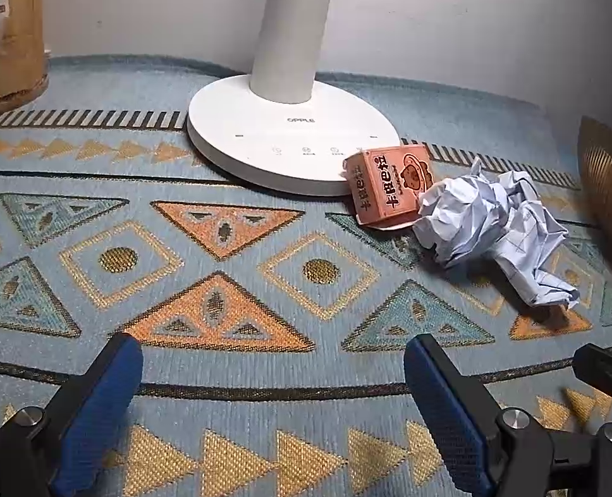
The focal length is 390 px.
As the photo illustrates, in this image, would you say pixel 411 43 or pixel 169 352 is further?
pixel 411 43

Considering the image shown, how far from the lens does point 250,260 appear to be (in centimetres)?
19.0

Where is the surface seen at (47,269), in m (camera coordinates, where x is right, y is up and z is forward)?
(-0.124, -0.011, 0.157)

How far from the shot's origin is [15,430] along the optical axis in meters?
0.059

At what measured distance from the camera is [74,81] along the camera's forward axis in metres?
0.286

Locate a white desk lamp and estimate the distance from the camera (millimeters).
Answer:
(293, 128), 258 millimeters

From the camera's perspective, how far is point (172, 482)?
4.38 inches

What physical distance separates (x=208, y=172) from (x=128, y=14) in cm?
19.7

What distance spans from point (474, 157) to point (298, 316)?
254 millimetres

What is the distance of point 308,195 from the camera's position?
23.6 cm

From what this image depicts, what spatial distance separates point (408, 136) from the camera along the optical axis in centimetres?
32.8

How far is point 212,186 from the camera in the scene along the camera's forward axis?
0.224m

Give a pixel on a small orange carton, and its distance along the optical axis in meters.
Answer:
[391,188], 0.217 meters

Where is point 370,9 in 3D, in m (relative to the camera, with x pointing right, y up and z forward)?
(0.064, 0.219, 0.308)

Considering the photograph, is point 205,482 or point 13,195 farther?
point 13,195

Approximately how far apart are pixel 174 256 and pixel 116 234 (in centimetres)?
3.5

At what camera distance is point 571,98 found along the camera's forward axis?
0.387 meters

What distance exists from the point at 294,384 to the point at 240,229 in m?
0.089

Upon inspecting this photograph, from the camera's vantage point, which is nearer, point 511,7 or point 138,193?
point 138,193
